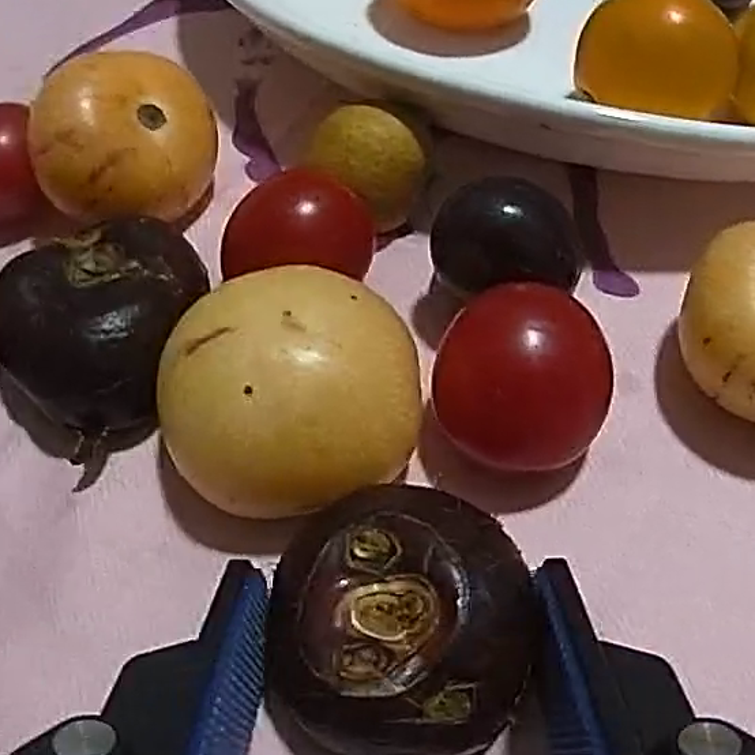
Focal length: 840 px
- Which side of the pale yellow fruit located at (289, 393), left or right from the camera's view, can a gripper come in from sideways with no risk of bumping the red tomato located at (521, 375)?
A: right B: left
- B
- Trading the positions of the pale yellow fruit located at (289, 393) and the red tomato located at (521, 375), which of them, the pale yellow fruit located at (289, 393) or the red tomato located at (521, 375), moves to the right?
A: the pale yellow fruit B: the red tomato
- A
